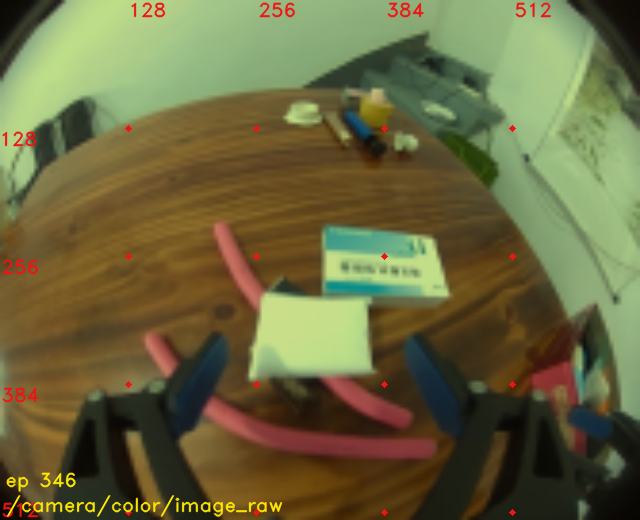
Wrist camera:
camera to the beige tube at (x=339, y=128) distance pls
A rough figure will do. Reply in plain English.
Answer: Close to 34 cm.
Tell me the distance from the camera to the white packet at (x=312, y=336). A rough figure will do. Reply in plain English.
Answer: It's roughly 15 cm from the lens.
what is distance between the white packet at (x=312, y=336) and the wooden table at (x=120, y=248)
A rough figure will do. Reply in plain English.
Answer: That's roughly 23 cm.
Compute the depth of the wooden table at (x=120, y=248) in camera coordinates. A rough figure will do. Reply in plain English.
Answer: 21 cm or so.
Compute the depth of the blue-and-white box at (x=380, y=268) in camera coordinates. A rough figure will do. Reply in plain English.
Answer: I'd say 20 cm.
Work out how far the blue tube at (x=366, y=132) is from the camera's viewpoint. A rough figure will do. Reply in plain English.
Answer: The blue tube at (x=366, y=132) sits about 33 cm away.
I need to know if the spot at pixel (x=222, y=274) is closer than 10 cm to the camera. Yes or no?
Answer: no
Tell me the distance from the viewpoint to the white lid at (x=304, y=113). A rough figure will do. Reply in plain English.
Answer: I'd say 36 cm.
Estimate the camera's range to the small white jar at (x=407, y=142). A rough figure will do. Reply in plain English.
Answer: Somewhere near 33 cm.
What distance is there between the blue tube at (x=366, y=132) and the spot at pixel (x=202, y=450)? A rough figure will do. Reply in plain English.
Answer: Straight line: 43 cm.
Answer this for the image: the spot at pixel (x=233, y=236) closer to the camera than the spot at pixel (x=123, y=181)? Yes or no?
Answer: yes
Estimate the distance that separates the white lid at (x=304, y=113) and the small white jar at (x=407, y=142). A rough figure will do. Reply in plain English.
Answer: Estimated: 18 cm.
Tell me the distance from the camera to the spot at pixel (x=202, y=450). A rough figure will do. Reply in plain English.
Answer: Maybe 13 cm.
